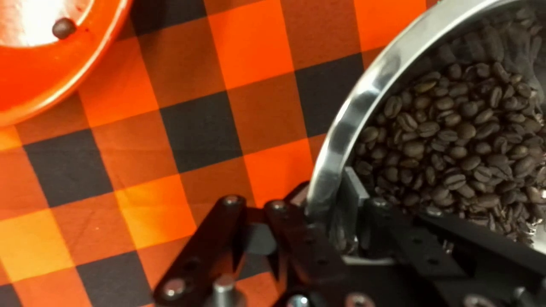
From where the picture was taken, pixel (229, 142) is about 19.3 centimeters away.
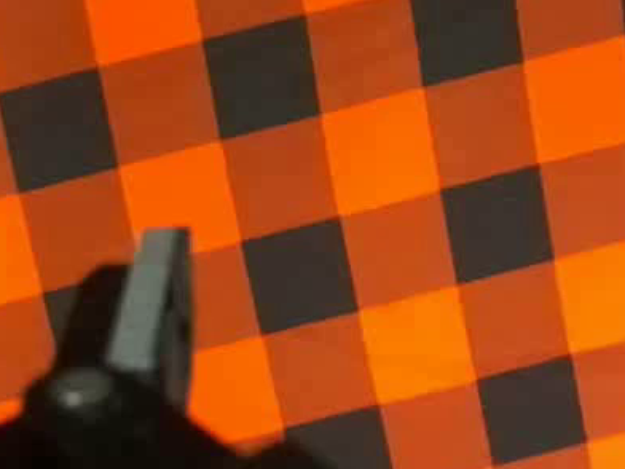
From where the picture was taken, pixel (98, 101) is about 44.6 centimeters away.
